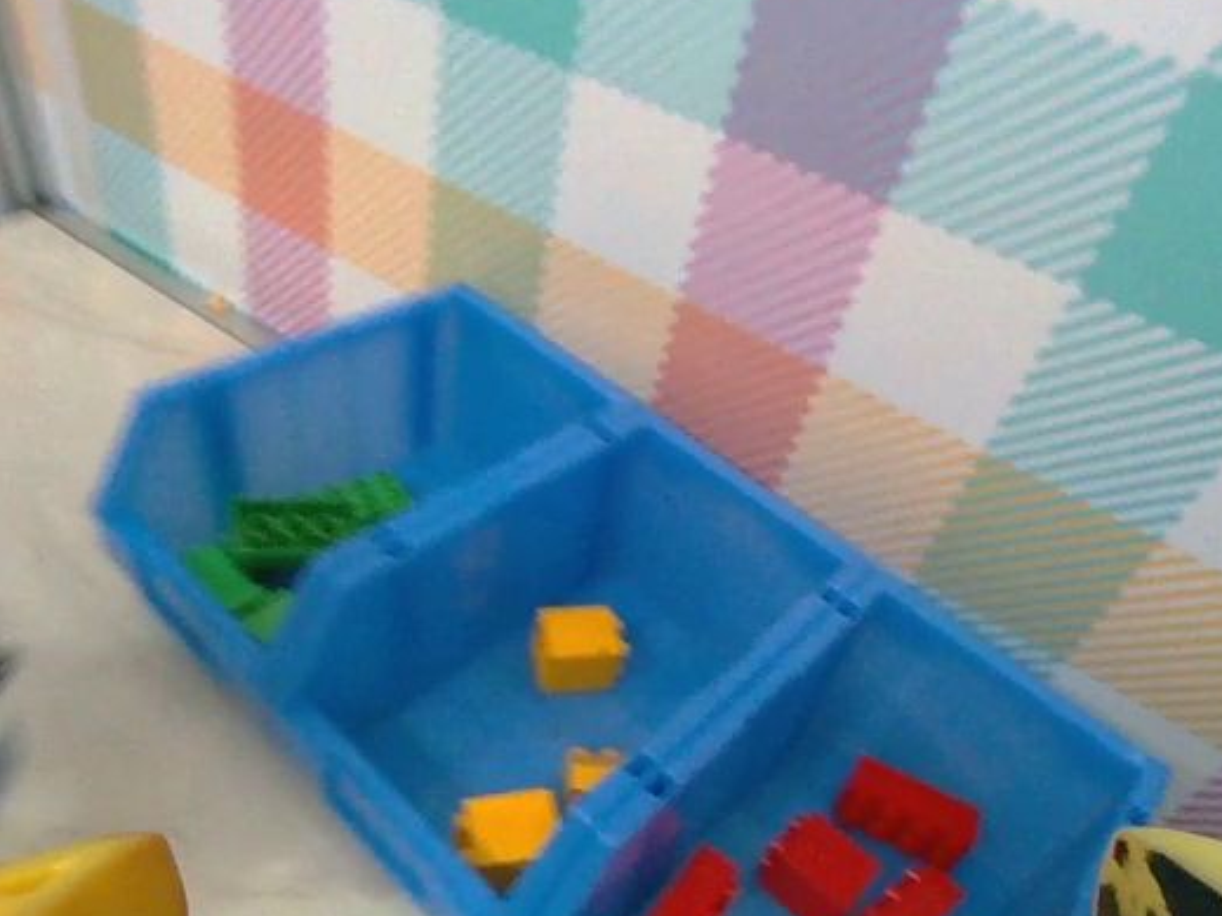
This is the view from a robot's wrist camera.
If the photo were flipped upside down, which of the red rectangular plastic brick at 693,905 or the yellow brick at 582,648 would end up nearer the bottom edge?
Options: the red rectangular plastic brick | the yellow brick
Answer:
the yellow brick
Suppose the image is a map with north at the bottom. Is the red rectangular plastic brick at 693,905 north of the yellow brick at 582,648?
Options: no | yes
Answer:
yes
